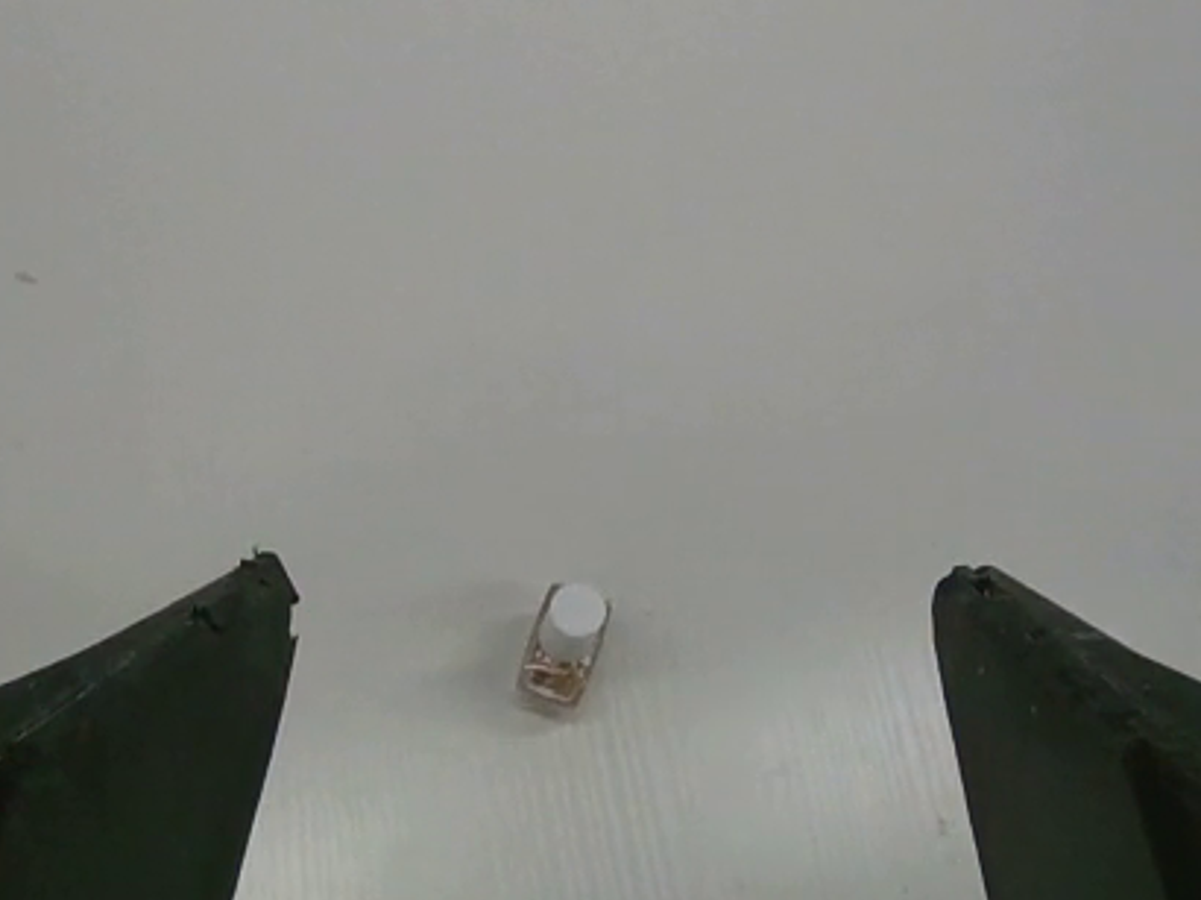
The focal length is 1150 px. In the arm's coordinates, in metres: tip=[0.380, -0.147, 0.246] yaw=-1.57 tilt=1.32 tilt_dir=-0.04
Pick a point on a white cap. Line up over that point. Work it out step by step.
White cap: at (575, 614)
Spot straight below the gripper: (528, 826)
Offset right in the image ≈ 0.009 m
Offset up in the image ≈ 0.055 m
Image right, in the arm's axes = (cos(yaw), sin(yaw)) = (cos(-1.57), sin(-1.57)) = (0.001, -1.000)
Image up, in the arm's axes = (-sin(yaw), cos(yaw)) = (1.000, 0.001)
Move = offset right * image right + offset up * image up = 0.009 * (0.001, -1.000) + 0.055 * (1.000, 0.001) = (0.055, -0.009) m
Goal = tip + move = (0.380, -0.147) + (0.055, -0.009) = (0.435, -0.156) m
Length of the move = sqrt(0.055^2 + (-0.009)^2) = 0.056 m
Lined up before the move (within 0.02 m)? 0.056 >= 0.02, so no
